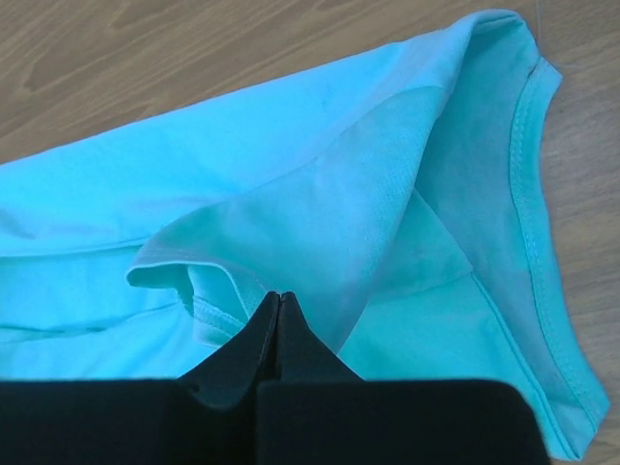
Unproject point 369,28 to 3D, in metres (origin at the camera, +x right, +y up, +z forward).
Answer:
(0.035, 0.122, 0.272)

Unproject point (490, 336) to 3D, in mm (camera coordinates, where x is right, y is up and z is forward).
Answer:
(99, -58, 248)

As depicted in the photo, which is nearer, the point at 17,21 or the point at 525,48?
the point at 525,48

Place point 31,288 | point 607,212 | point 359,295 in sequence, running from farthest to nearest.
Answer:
1. point 31,288
2. point 607,212
3. point 359,295

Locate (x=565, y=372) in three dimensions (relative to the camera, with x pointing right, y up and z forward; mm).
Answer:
(133, -73, 234)

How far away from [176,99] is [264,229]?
153 millimetres

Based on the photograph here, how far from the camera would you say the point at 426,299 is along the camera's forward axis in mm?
262

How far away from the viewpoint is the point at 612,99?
226 mm

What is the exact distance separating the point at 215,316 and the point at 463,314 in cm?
13.9

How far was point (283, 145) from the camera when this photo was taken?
0.288 m

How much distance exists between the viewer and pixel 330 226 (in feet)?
0.726

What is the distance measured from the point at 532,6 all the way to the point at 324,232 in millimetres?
162

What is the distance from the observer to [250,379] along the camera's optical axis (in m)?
0.078

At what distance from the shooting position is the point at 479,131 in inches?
9.83

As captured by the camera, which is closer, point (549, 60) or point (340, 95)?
point (549, 60)

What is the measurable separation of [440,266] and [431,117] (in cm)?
8.4

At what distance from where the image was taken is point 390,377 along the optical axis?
270 mm

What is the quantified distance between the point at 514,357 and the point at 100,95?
34.7cm

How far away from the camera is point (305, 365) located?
85mm

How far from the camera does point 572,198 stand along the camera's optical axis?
0.233 meters

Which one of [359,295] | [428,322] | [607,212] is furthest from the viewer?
[428,322]

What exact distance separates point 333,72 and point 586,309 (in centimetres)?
19.1

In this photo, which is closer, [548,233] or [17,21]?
[548,233]
